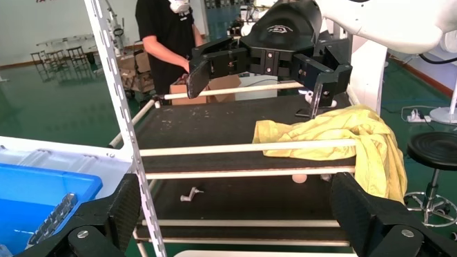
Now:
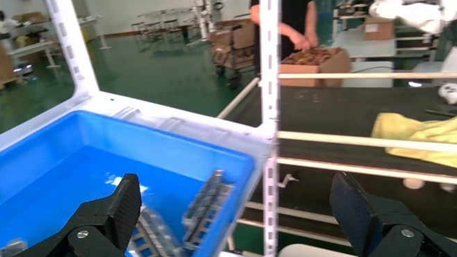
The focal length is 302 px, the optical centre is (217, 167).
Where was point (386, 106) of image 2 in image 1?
[265, 114]
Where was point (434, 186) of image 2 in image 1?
[316, 177]
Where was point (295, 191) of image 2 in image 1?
[199, 202]
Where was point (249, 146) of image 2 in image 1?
[115, 167]
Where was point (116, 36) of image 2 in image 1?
[14, 67]
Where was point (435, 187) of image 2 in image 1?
[316, 178]
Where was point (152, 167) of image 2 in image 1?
[9, 201]
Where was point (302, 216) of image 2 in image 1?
[207, 225]
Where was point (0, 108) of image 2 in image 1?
out of view
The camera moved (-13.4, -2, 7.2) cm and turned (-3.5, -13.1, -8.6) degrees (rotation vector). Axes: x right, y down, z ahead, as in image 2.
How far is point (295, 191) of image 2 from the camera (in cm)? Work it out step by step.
Same point in image 1: (199, 202)
Lens distortion: small
With the camera's turn undone = (199, 202) rotated by (3.5, 13.1, 8.6) degrees = (265, 186)
Parallax in x = 265 - 295 = -30 px
Pixels from centre = 265 - 217 = 48 px
Depth = (focal length * move right - pixels from centre * move ahead) / parallax = (302 * (-13.4) - 48 * 7.2) / (-30) = (-4046.8 - 345.6) / (-30) = -4392.4 / (-30) = 146.4 cm
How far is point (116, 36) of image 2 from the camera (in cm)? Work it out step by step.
Same point in image 1: (14, 67)
Lens distortion: small
With the camera's turn undone = (14, 67) rotated by (3.5, 13.1, 8.6) degrees = (115, 36)
Parallax in x = 115 - 116 = -1 px, too small to triangulate
Depth by eye ≈ 587.6 cm
